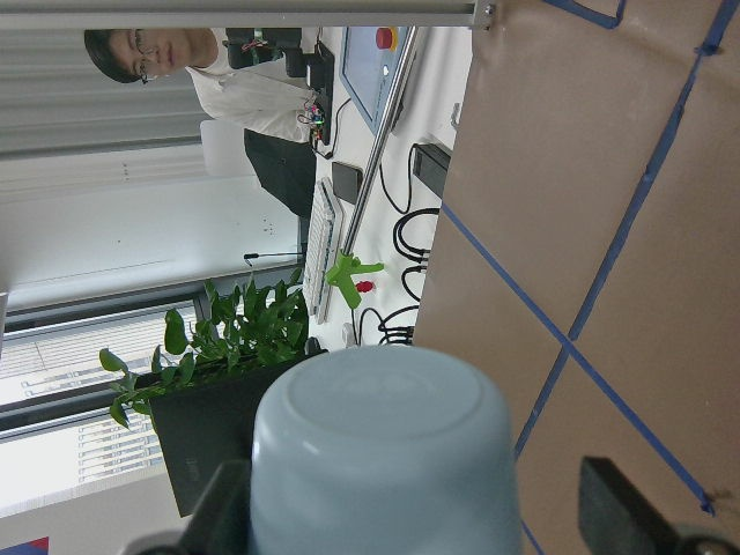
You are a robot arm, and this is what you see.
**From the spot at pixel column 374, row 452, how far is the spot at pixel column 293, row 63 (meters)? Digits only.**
1.120

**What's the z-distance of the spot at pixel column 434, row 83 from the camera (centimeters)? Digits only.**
74.5

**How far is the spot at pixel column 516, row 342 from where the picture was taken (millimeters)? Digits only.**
552

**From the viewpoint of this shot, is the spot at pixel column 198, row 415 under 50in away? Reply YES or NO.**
YES

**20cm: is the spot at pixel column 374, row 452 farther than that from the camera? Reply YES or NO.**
NO

